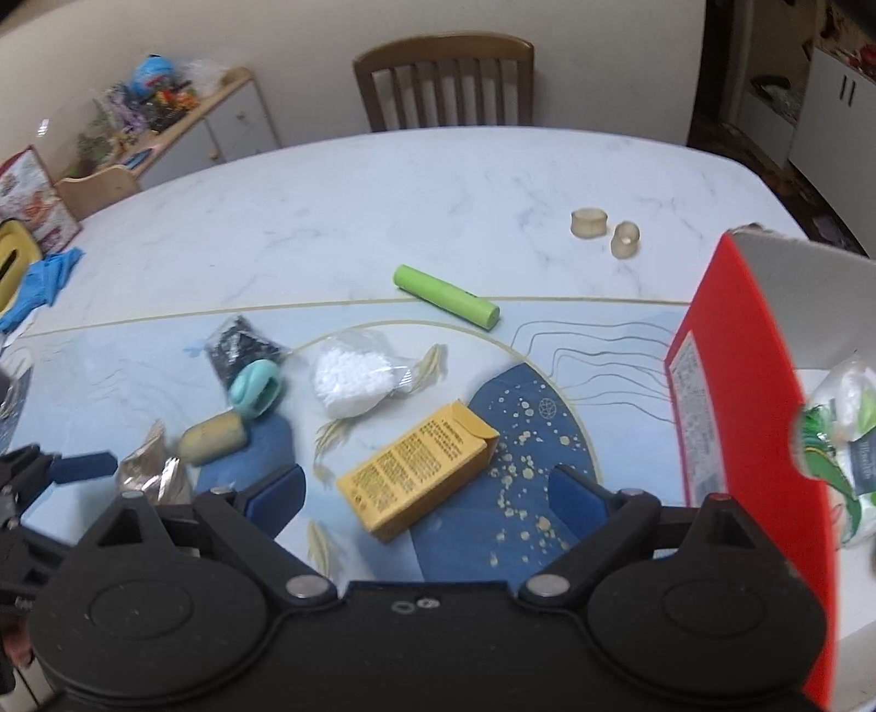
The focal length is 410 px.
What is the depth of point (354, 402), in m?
0.228
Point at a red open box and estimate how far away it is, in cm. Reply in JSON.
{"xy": [738, 417], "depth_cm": 14.0}
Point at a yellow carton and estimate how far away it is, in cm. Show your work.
Location: (419, 474)
Edge pixels: (356, 515), (486, 424)
Size in the image = sqrt((486 - 356)^2 + (515 - 424)^2) = 159 px
Real size: about 7.6 cm
Distance = focal length * real size / size in the image = 410 * 7.6 / 159 = 19.6 cm
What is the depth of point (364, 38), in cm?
80.0
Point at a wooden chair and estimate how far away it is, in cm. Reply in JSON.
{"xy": [437, 76], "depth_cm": 86.4}
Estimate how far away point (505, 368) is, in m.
0.250
